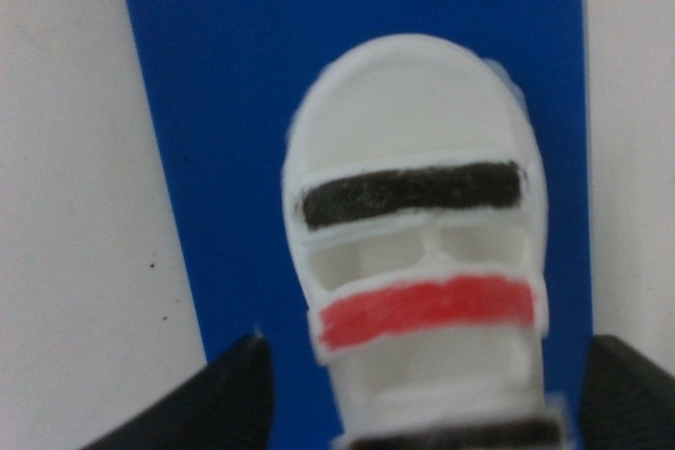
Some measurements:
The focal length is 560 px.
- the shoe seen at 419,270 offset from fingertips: left: 0.3 cm, up: 3.3 cm and back: 1.8 cm
